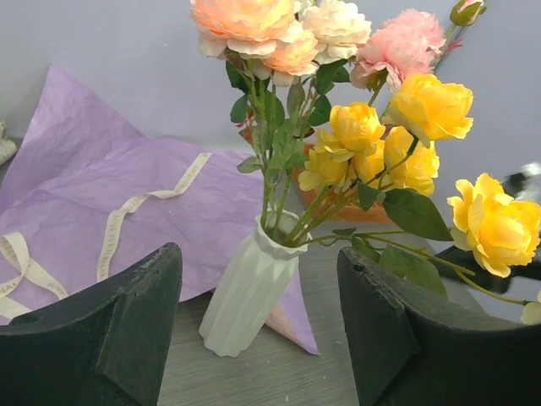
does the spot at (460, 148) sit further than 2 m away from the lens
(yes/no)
No

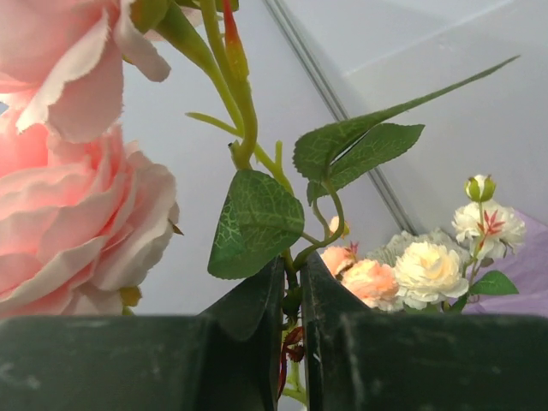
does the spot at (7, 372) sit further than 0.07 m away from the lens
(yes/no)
No

